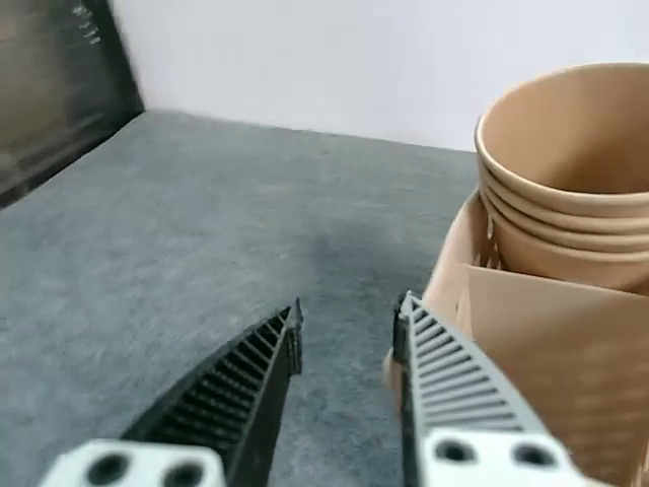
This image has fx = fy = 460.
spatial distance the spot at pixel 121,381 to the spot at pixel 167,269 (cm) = 10.5
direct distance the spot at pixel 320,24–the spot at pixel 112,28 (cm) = 28.9
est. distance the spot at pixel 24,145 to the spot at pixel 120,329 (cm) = 37.7
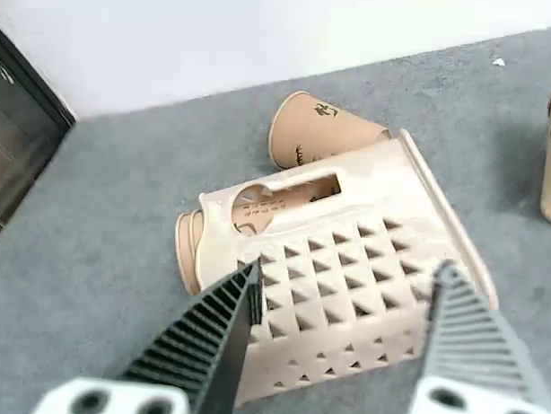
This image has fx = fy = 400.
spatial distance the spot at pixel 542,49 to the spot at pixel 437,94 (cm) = 10.8
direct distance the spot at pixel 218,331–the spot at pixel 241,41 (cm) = 45.9
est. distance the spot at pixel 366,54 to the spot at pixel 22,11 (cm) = 43.0
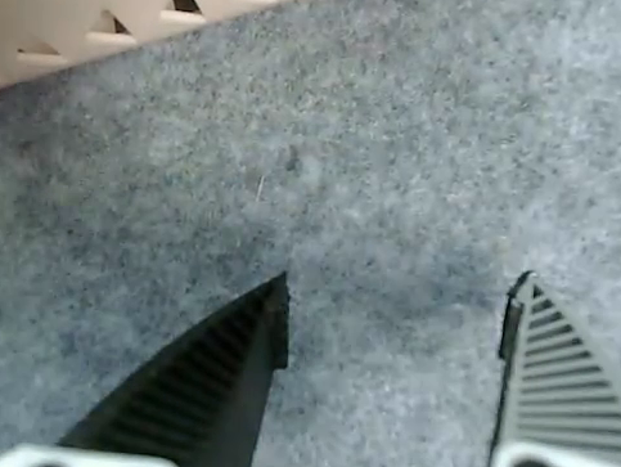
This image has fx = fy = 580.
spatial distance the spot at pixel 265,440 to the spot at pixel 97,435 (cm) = 6.0
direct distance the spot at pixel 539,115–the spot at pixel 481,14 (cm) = 2.8
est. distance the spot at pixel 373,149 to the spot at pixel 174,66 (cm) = 5.4
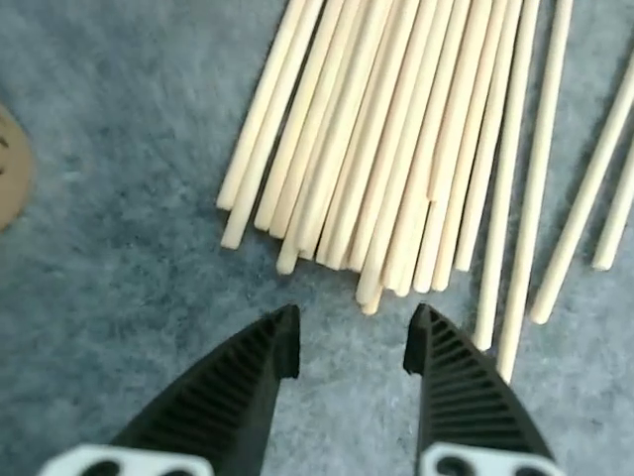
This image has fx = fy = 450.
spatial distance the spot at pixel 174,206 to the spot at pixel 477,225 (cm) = 11.3
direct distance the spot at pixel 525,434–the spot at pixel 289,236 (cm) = 9.7
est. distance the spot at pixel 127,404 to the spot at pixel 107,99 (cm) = 10.8
